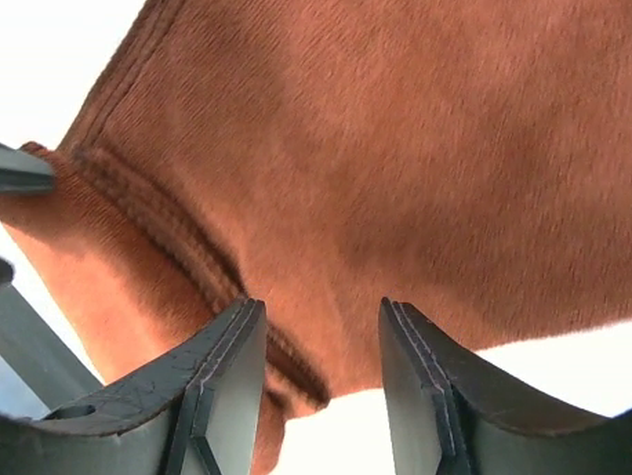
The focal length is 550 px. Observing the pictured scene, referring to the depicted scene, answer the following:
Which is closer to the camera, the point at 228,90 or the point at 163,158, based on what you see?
the point at 228,90

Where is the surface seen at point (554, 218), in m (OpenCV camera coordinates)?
(0.057, -0.005, 0.130)

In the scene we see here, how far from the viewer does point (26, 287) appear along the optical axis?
0.346 meters

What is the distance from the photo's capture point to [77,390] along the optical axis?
39.4 centimetres

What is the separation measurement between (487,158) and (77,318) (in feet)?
0.580

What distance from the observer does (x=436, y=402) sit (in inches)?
3.14

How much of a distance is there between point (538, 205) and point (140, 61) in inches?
5.18

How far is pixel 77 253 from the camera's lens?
195 millimetres

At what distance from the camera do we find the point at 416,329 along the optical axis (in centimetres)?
11.4

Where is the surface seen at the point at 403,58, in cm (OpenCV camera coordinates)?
(2.1, -4.3, 13.0)

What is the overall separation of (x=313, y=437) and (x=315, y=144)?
0.149 m

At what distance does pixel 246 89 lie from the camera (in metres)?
0.160

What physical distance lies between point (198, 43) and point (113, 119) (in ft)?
0.190

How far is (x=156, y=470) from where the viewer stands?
6.0 centimetres

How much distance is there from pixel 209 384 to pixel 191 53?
0.370ft

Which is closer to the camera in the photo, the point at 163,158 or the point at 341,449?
the point at 163,158

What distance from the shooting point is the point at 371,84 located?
13.9 cm

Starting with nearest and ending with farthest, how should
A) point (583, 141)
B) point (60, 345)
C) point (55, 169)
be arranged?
point (583, 141) < point (55, 169) < point (60, 345)

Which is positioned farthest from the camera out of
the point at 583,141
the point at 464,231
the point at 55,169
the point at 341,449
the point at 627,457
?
the point at 341,449

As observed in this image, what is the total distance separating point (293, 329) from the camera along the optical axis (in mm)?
208

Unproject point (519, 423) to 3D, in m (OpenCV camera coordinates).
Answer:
(0.024, 0.022, 0.064)

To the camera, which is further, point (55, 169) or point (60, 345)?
point (60, 345)

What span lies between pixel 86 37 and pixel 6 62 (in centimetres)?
6.2
